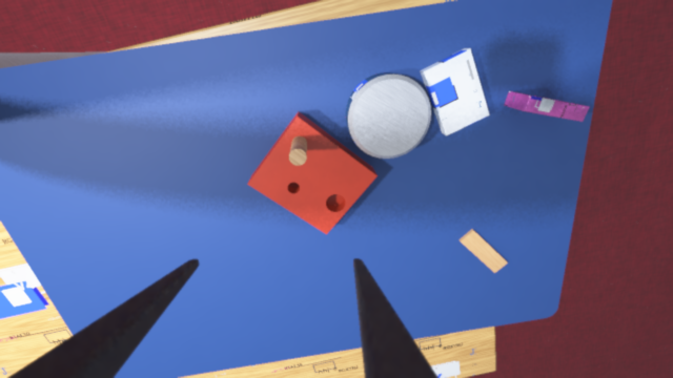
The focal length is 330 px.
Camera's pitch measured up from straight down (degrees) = 24
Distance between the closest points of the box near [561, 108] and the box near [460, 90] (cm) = 2.3
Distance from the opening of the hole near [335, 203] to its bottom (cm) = 1.6
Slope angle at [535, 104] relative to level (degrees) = 0
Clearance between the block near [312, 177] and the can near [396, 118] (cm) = 1.3
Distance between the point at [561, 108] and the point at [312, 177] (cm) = 26.4
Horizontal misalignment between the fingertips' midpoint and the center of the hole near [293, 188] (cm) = 6.2
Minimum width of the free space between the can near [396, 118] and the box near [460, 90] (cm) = 0.9
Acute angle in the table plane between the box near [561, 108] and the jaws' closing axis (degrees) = 10
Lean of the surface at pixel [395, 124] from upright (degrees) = 90
